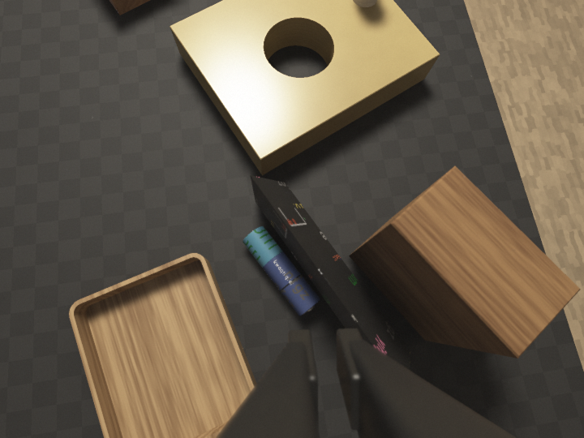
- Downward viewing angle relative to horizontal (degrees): 75 deg
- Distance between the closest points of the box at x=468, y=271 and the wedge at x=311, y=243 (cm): 0.6 centimeters
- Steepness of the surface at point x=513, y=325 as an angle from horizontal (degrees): 0 deg
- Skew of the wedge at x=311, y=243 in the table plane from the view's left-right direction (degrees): 55 deg
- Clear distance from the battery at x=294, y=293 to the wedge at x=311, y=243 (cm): 0.3 centimeters
